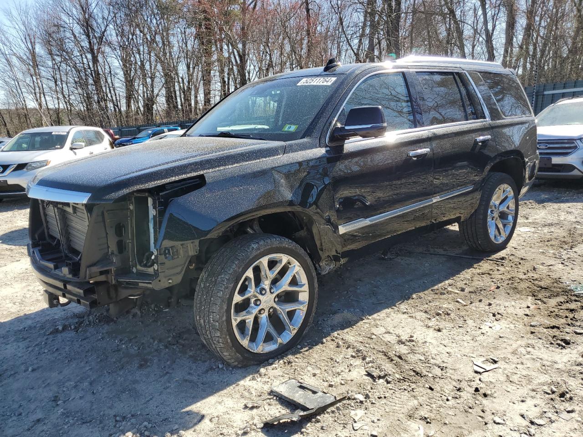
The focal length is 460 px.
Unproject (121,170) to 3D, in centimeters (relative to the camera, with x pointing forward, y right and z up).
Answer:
(272, -101, 29)

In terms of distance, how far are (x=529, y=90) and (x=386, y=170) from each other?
58.5 feet

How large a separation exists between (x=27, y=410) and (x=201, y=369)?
40.2 inches

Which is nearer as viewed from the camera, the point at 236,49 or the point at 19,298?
the point at 19,298

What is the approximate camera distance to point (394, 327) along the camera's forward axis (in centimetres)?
348

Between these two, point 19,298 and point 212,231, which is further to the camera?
point 19,298

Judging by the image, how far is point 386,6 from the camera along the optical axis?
16.4 m

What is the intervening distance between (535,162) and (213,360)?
14.2 feet

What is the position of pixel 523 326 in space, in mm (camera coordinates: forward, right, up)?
(3447, 1748, -817)

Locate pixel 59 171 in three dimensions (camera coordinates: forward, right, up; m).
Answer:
(2.98, -1.51, 0.31)

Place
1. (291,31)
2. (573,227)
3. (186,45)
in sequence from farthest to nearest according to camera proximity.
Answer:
(186,45) → (291,31) → (573,227)

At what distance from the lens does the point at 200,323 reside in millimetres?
2820

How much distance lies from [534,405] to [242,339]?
67.8 inches

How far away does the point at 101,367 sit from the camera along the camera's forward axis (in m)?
3.12

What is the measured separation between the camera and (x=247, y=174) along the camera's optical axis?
9.45 ft

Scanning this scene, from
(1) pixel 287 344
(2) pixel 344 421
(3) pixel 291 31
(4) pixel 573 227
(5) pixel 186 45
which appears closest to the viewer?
(2) pixel 344 421

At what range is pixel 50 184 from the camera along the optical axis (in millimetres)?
2840

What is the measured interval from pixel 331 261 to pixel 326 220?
0.40 metres

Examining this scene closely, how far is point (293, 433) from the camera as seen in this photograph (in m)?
2.38

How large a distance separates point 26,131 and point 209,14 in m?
12.8

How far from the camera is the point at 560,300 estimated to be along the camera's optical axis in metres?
3.83

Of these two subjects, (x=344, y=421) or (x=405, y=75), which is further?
(x=405, y=75)

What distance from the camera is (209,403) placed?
2.67 meters
